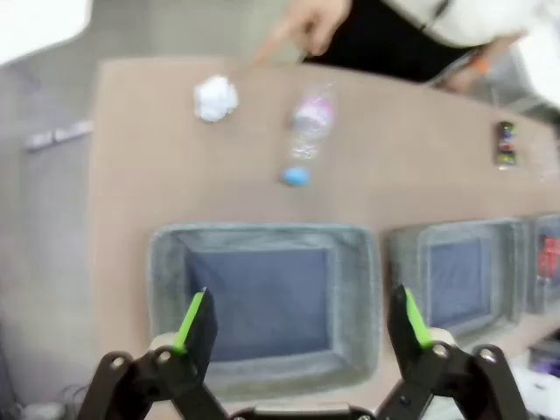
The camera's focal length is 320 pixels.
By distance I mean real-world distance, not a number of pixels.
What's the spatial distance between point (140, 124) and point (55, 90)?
In the real scene, point (140, 124) and point (55, 90) are separated by 49 in, point to point.

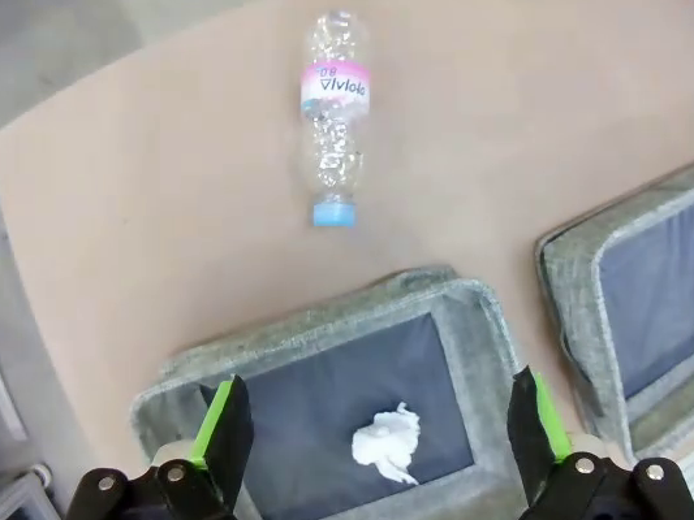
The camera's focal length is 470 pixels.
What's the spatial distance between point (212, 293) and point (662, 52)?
In the real scene, point (212, 293) and point (662, 52) are separated by 23 in, point to point.

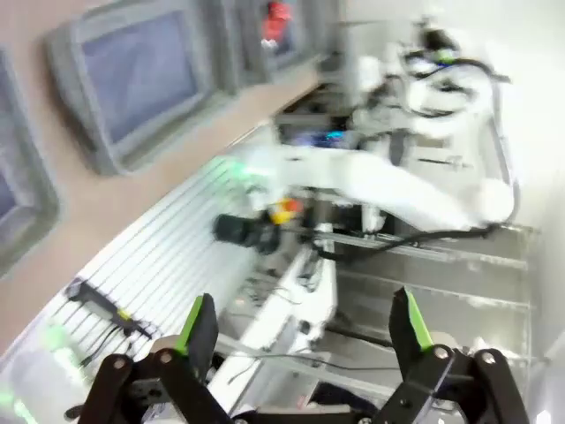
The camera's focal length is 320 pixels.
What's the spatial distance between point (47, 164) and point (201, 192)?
In the real scene, point (47, 164) and point (201, 192) are separated by 21 in, point to point.

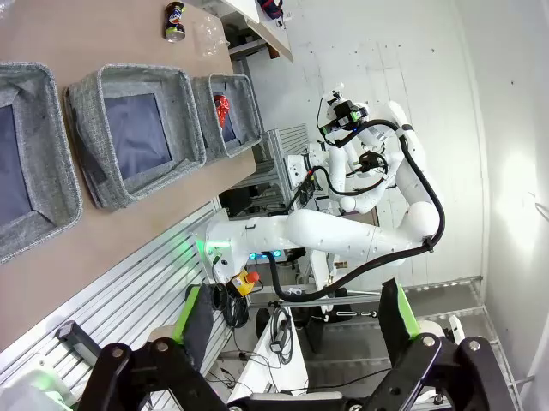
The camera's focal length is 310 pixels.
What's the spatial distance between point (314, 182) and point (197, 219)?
In the real scene, point (314, 182) and point (197, 219) are separated by 67 in, point to point.

